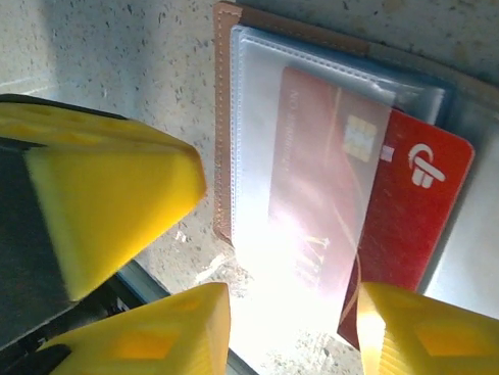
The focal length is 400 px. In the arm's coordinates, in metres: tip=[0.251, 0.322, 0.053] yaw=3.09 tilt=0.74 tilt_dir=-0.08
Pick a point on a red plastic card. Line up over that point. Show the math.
Red plastic card: pixel (418, 201)
Going straight down, the gripper lands at: (363, 244)
Offset right in the image ≈ 0.014 m
Offset up in the image ≈ 0.019 m
Image right, in the arm's axes = (cos(yaw), sin(yaw)) = (cos(3.09), sin(3.09)) = (-0.999, 0.052)
Image up, in the arm's axes = (-sin(yaw), cos(yaw)) = (-0.052, -0.999)
Move = offset right × image right + offset up × image up = 0.014 × (-0.999, 0.052) + 0.019 × (-0.052, -0.999) = (-0.015, -0.018) m
Goal = tip + move = (0.251, 0.322) + (-0.015, -0.018) = (0.236, 0.304) m
Length of the move = √((-0.015)² + (-0.018)²) = 0.023 m
Already lined up (within 0.02 m)? 0.023 ≥ 0.02, so no
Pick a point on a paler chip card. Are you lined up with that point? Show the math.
Paler chip card: pixel (327, 213)
Going straight down, the gripper lands at: (363, 244)
Offset right in the image ≈ -0.012 m
Offset up in the image ≈ 0.005 m
Image right, in the arm's axes = (cos(yaw), sin(yaw)) = (cos(3.09), sin(3.09)) = (-0.999, 0.052)
Image up, in the arm's axes = (-sin(yaw), cos(yaw)) = (-0.052, -0.999)
Move = offset right × image right + offset up × image up = -0.012 × (-0.999, 0.052) + 0.005 × (-0.052, -0.999) = (0.012, -0.006) m
Goal = tip + move = (0.251, 0.322) + (0.012, -0.006) = (0.263, 0.316) m
Length of the move = √(0.012² + (-0.006)²) = 0.013 m
Lined up (within 0.02 m)? 0.013 < 0.02, so yes
